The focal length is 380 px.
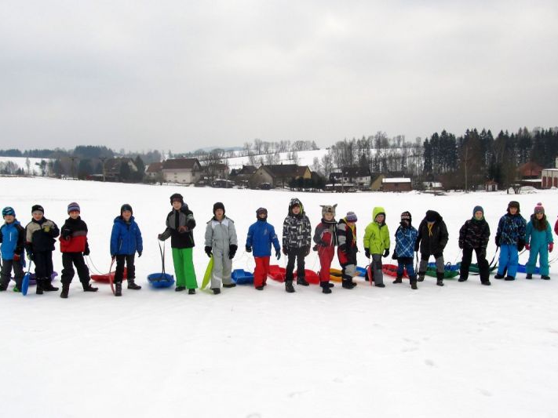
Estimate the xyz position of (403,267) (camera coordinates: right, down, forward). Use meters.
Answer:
(2.95, 1.40, 9.08)

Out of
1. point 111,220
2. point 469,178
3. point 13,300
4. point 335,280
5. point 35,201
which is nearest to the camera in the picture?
point 13,300

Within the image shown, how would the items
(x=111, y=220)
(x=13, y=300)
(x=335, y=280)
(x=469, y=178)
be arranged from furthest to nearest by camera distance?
(x=469, y=178)
(x=111, y=220)
(x=335, y=280)
(x=13, y=300)

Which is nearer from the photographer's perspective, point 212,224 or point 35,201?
point 212,224

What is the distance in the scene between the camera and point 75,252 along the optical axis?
7.96m

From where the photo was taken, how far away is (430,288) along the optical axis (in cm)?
858

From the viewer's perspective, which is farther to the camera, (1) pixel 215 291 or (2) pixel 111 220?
(2) pixel 111 220

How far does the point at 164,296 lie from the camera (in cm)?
797

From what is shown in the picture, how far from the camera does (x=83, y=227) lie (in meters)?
8.10

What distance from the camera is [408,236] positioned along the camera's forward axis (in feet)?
28.5

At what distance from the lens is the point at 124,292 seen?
327 inches

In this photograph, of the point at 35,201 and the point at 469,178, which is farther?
the point at 469,178

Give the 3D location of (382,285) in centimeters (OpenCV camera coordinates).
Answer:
(238, 175, 875)

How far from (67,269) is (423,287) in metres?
7.63

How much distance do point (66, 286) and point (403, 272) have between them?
24.3 feet

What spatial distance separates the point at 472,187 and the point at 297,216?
216ft

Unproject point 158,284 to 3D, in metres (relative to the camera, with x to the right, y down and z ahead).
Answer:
(-2.68, 1.67, 8.58)

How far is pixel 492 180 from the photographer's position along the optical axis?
61853 millimetres

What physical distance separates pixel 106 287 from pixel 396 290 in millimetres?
6522

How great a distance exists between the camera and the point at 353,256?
8583mm

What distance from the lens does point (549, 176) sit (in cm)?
7153

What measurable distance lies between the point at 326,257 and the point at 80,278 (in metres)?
5.23

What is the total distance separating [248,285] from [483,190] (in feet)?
217
